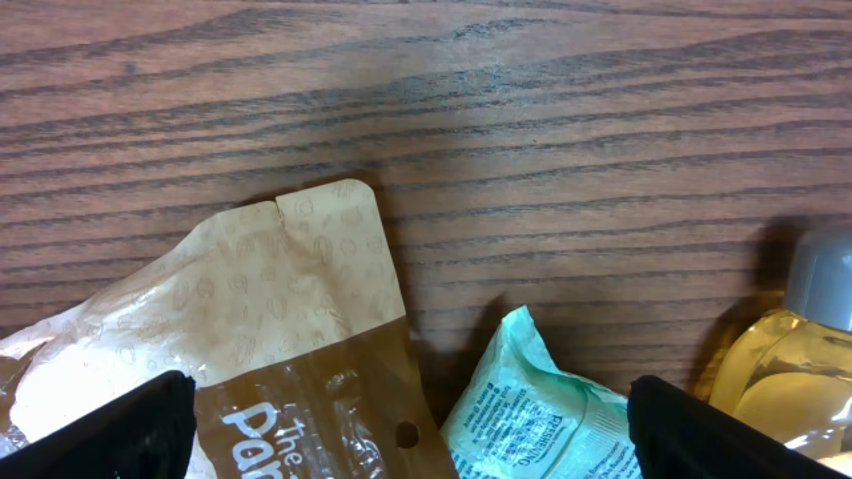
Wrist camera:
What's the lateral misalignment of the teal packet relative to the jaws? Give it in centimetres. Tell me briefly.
From here, 3.3 centimeters to the right.
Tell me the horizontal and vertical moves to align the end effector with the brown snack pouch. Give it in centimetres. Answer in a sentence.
Adjust 4.4 centimeters to the left and 0.3 centimeters up.
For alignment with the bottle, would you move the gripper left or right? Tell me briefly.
Right for the bottle.
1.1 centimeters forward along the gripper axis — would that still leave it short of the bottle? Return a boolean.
True
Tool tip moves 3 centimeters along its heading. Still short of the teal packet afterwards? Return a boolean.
False
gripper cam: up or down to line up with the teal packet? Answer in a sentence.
It has to go down to point at the teal packet.
